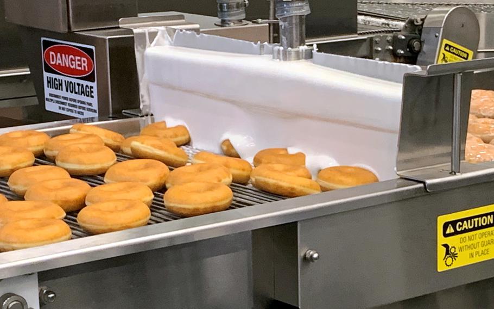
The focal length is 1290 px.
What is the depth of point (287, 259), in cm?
154.5
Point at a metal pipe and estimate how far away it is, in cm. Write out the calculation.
Position in the image: (456, 124)
Edge pixels: (454, 174), (457, 73)
Size in pixels = sqrt((457 - 454)**2 + (174 - 73)**2) = 101 px
Physical size ~ 12.8 cm
Depth = focal length * physical size / size in pixels = 1290 * 12.8 / 101 = 163.5 cm
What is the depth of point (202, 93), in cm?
193.6
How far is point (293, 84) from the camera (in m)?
1.76
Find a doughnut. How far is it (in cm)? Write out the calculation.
Position in the image: (113, 216)
Edge pixels: (77, 220), (150, 211)
Size in pixels = sqrt((150 - 77)**2 + (220 - 211)**2) = 74 px
Physical size ~ 8.9 cm
Depth = focal length * physical size / size in pixels = 1290 * 8.9 / 74 = 155.1 cm
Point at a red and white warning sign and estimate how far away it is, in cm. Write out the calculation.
Position in the image: (69, 78)
Edge pixels: (59, 40), (80, 117)
Size in pixels = sqrt((80 - 59)**2 + (117 - 40)**2) = 80 px
Physical size ~ 13.5 cm
Depth = focal length * physical size / size in pixels = 1290 * 13.5 / 80 = 217.7 cm
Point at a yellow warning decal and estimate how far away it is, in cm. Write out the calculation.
Position in the image: (453, 53)
Edge pixels: (439, 51), (473, 54)
Size in pixels = sqrt((473 - 439)**2 + (54 - 51)**2) = 34 px
Physical size ~ 5.5 cm
Depth = focal length * physical size / size in pixels = 1290 * 5.5 / 34 = 208.7 cm
